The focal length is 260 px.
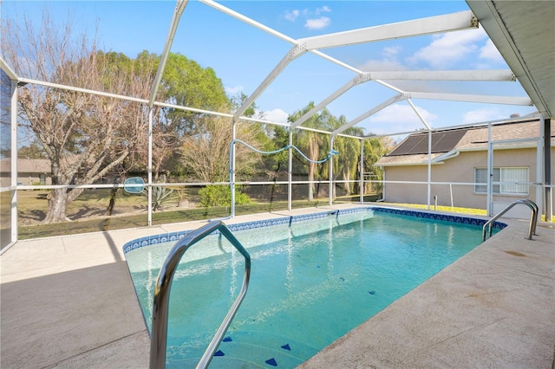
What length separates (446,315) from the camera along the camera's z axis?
2.01 meters

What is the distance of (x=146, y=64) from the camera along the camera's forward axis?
8867 mm

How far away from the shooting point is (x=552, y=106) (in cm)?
500

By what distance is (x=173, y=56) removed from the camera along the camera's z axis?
10453 mm

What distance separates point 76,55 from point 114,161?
2.89 meters

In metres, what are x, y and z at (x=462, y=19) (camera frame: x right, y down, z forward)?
(2.60, -2.32, 3.69)

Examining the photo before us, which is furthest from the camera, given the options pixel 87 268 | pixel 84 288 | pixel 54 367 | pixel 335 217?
pixel 335 217

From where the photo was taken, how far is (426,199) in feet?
38.2

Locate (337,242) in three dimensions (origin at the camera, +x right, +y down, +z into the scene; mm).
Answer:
(1368, 1328, 5961)

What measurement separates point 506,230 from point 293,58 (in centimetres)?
538

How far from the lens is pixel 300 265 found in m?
4.55

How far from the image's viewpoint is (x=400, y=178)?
1268 cm

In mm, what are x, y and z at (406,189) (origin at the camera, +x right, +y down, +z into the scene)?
(6040, 224, 12320)

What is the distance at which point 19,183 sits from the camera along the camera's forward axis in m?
4.59

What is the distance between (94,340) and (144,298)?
140cm

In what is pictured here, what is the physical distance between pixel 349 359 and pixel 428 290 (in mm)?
1370

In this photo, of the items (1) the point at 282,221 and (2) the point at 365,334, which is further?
(1) the point at 282,221

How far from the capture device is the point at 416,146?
13.2m

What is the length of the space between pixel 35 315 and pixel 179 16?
419cm

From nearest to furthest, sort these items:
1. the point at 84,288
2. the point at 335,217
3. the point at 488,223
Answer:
the point at 84,288 < the point at 488,223 < the point at 335,217

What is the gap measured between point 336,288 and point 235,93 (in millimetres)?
10550

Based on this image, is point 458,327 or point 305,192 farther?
point 305,192

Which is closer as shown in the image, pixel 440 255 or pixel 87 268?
pixel 87 268
